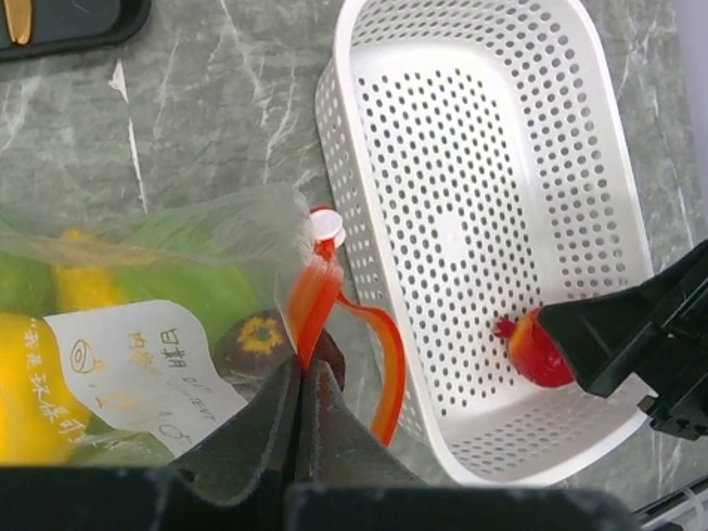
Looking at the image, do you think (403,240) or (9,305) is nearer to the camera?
(9,305)

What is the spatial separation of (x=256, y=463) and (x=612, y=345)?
0.30 metres

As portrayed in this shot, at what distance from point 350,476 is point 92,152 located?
0.34 meters

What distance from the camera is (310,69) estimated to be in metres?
0.44

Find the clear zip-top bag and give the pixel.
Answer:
(81, 344)

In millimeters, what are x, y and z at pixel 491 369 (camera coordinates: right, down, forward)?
(114, 87, 484)

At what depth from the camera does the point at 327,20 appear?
44.8 centimetres

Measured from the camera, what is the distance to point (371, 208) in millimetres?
348

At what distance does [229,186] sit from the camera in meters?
0.40

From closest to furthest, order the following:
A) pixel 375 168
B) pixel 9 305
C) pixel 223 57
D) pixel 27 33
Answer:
pixel 9 305 → pixel 27 33 → pixel 223 57 → pixel 375 168

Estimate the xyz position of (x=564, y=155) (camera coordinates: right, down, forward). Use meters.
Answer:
(0.175, -0.091, 0.498)

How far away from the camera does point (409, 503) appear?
0.03 meters

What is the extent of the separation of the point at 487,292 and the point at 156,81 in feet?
0.98

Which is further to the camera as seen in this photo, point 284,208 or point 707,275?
point 284,208

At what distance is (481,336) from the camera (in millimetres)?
485

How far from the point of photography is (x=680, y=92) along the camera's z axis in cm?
65.8

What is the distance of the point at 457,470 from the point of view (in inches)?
14.02

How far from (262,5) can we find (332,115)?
107 mm
